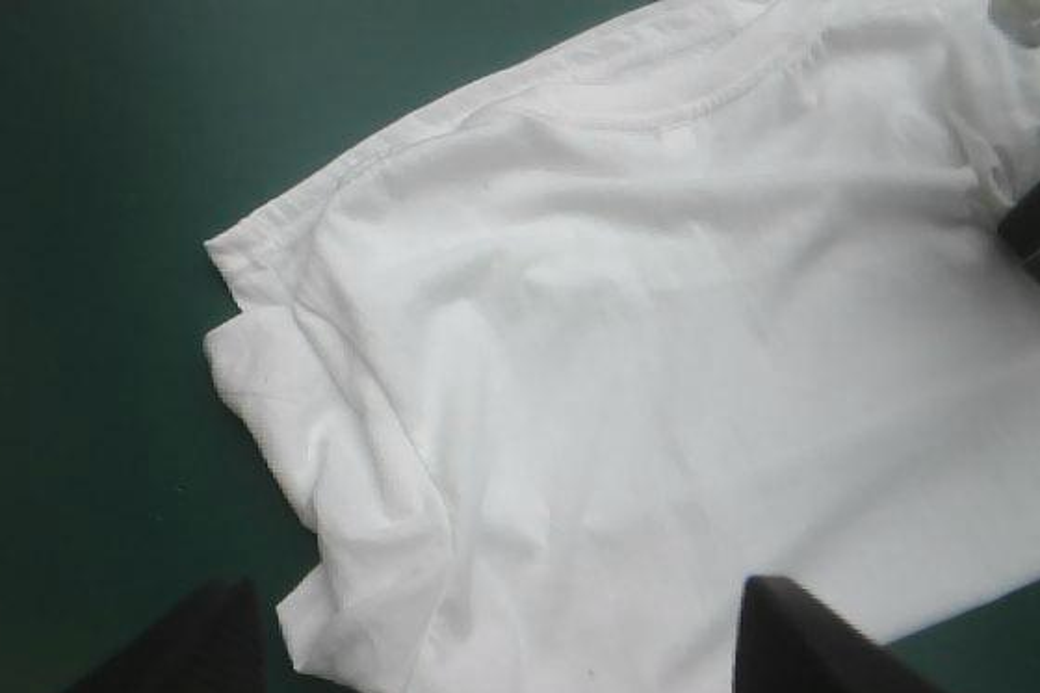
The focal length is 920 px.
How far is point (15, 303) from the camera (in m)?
0.387
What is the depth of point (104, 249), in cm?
39.5
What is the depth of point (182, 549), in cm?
36.7
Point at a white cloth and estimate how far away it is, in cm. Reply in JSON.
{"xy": [660, 320], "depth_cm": 39.7}
